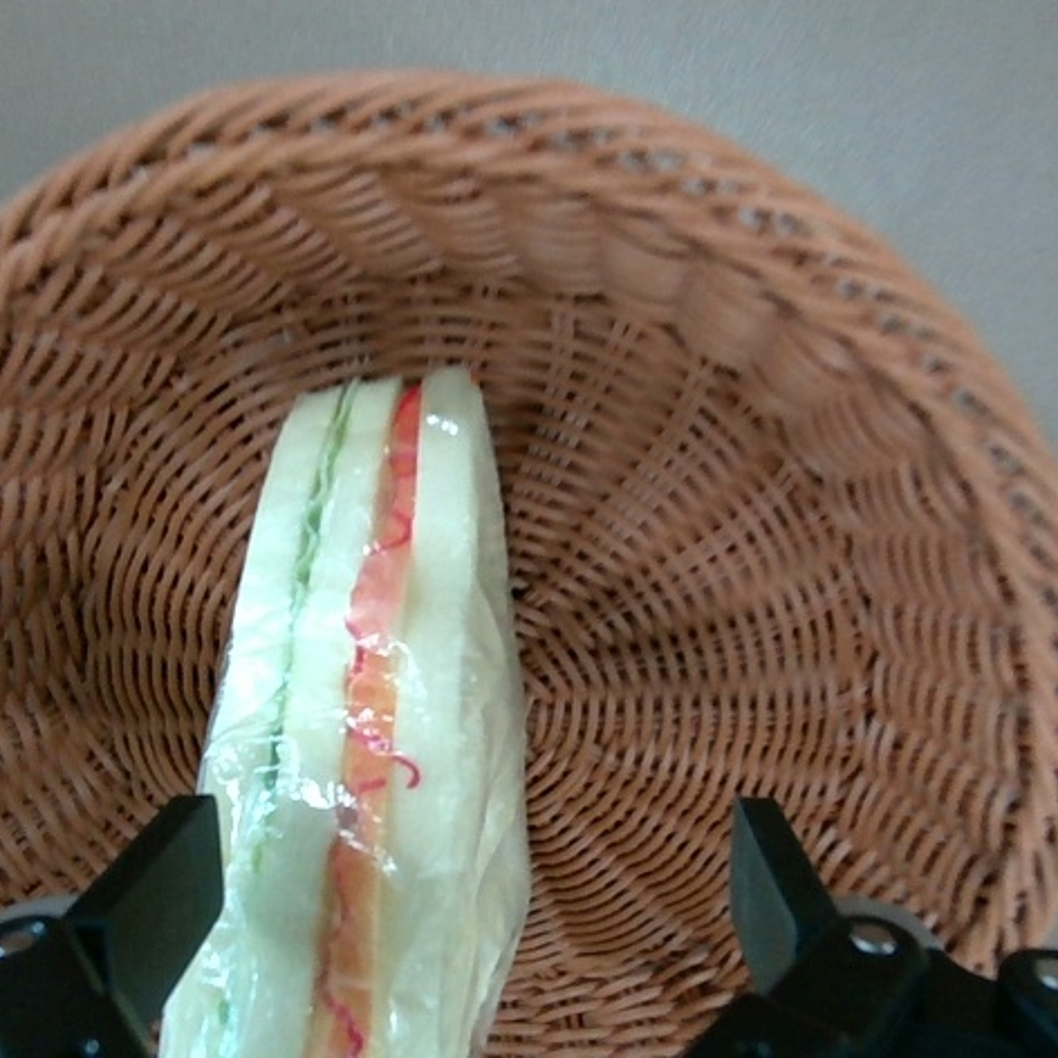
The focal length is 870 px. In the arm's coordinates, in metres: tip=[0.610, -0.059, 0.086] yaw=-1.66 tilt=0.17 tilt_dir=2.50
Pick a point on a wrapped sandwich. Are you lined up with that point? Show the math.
Wrapped sandwich: pixel (375, 745)
Where the gripper would land: (484, 810)
Gap right in the picture ≈ -0.019 m
Gap up in the picture ≈ 0.015 m
Picture right, in the arm's axes = (cos(yaw), sin(yaw)) = (cos(-1.66), sin(-1.66)) = (-0.089, -0.996)
Picture up, in the arm's axes = (-sin(yaw), cos(yaw)) = (0.996, -0.089)
Move = gap right × picture right + gap up × picture up = -0.019 × (-0.089, -0.996) + 0.015 × (0.996, -0.089) = (0.017, 0.018) m
New position = tip + move = (0.610, -0.059) + (0.017, 0.018) = (0.627, -0.041) m
Length of the move = √(0.017² + 0.018²) = 0.025 m
Lined up (within 0.02 m)? 0.025 ≥ 0.02, so no
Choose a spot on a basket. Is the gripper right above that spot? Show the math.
Basket: pixel (812, 521)
Where the gripper would land: (484, 810)
Gap right in the picture ≈ 0.072 m
Gap up in the picture ≈ 0.036 m
Picture right, in the arm's axes = (cos(yaw), sin(yaw)) = (cos(-1.66), sin(-1.66)) = (-0.089, -0.996)
Picture up, in the arm's axes = (-sin(yaw), cos(yaw)) = (0.996, -0.089)
Move = gap right × picture right + gap up × picture up = 0.072 × (-0.089, -0.996) + 0.036 × (0.996, -0.089) = (0.029, -0.075) m
New position = tip + move = (0.610, -0.059) + (0.029, -0.075) = (0.639, -0.134) m
Length of the move = √(0.029² + (-0.075)²) = 0.080 m
Lined up (within 0.02 m)? 0.080 ≥ 0.02, so no
